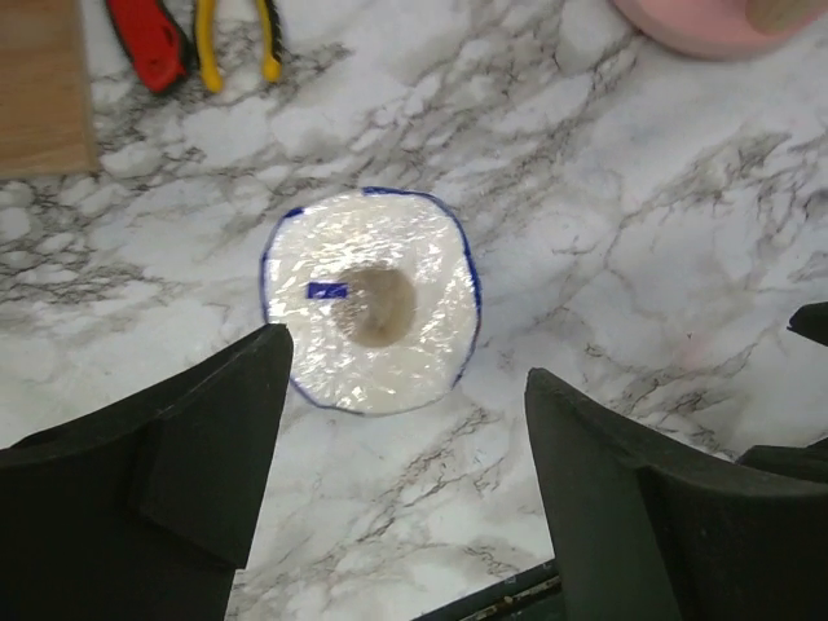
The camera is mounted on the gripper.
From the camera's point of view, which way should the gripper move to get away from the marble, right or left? Left.
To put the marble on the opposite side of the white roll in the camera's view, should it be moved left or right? Left.
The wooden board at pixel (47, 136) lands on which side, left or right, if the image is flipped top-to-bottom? Left.
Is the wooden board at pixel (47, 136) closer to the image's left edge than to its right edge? Yes.
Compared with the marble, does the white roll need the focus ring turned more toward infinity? No.
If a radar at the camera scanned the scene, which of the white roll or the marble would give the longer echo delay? The marble.
